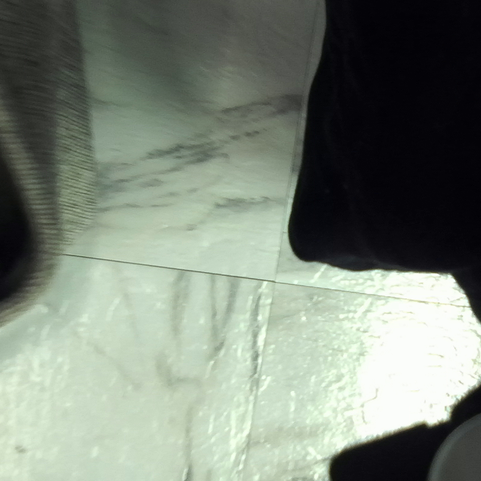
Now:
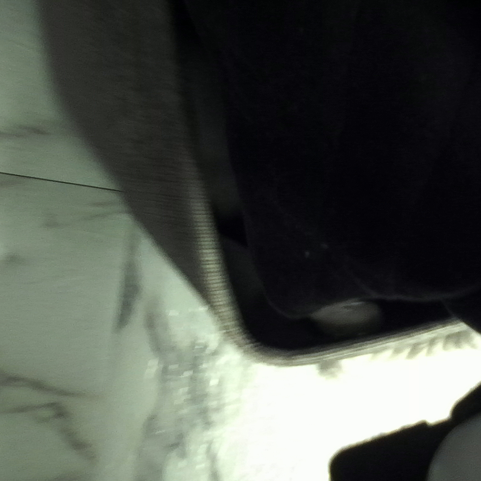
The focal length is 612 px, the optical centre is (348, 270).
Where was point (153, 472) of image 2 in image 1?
out of view
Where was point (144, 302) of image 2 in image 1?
out of view
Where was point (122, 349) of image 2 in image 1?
out of view
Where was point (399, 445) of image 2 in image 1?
on the gripper
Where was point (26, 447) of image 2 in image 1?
out of view
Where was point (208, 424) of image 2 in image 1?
out of view
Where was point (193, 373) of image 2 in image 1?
out of view
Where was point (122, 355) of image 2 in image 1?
out of view
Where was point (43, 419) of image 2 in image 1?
out of view
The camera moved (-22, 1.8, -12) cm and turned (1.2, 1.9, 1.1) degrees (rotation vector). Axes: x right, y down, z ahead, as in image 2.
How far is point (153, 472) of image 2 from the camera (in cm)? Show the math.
Match in image 1: out of view, so can't triangulate
Depth ≈ 35.9 cm
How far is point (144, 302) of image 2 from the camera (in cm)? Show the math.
Match in image 1: out of view, so can't triangulate
Depth ≈ 34.4 cm
